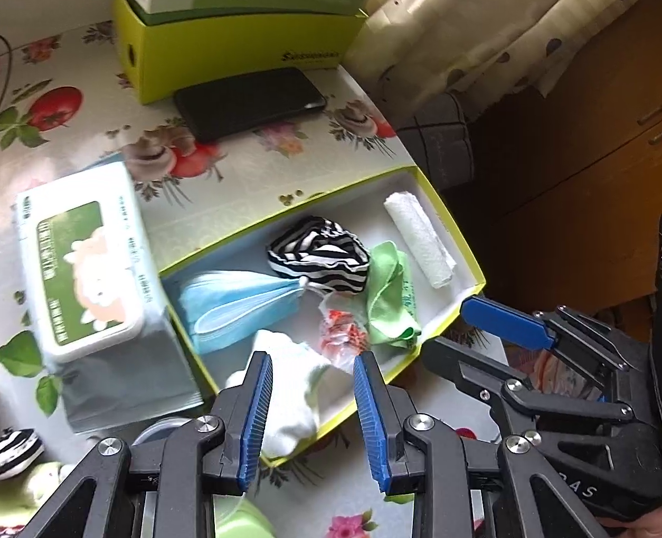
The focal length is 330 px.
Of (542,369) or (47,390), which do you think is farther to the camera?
(542,369)

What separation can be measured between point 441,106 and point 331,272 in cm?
64.0

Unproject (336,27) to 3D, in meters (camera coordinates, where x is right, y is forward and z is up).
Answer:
(0.012, 0.310, 0.288)

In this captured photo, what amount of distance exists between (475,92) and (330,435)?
0.861 metres

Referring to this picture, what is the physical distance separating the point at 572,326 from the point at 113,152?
381 mm

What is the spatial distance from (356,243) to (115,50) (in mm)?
367

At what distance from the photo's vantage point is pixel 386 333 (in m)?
0.233

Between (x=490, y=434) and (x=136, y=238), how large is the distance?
0.403 m

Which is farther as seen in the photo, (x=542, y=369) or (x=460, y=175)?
(x=542, y=369)

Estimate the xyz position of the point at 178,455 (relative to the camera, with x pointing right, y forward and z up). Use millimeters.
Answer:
(-36, 62, -44)

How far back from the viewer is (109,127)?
0.772 feet

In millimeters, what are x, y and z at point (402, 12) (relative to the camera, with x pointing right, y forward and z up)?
(102, 327, 342)

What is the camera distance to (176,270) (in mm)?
202

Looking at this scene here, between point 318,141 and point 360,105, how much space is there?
10.6 cm

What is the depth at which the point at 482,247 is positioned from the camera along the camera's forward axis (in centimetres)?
100.4

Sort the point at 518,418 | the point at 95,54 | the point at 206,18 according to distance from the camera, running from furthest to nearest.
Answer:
the point at 95,54 → the point at 206,18 → the point at 518,418

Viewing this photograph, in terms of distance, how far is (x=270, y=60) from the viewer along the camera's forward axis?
31.4 cm

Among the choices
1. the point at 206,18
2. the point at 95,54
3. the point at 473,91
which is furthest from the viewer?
the point at 473,91

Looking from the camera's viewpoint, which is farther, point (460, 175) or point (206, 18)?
point (460, 175)

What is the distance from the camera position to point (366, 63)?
40.0cm

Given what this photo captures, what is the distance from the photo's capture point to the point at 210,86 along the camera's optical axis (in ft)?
0.940

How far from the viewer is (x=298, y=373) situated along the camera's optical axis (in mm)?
200

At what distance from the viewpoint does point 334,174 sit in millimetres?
327
